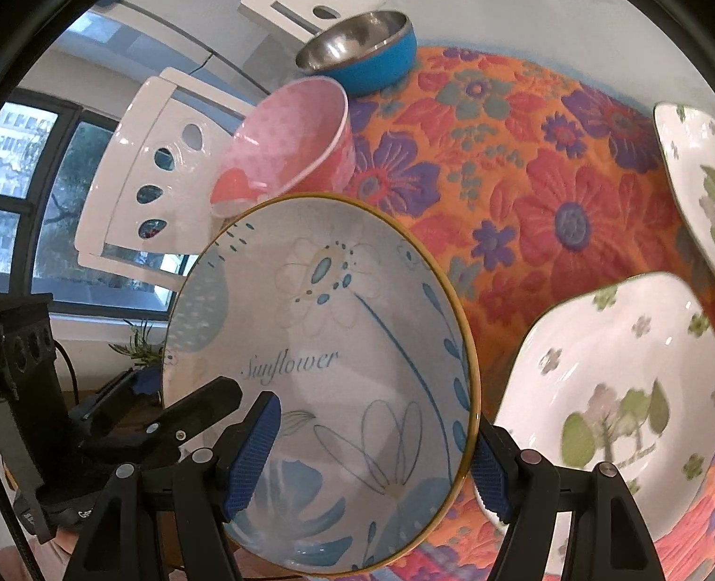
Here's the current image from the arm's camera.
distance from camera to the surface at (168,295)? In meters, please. 1.633
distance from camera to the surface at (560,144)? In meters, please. 0.160
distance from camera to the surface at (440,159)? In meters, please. 0.202
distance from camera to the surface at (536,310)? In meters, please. 0.157
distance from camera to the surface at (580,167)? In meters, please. 0.152
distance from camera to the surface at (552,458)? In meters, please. 0.129
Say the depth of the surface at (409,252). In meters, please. 0.110
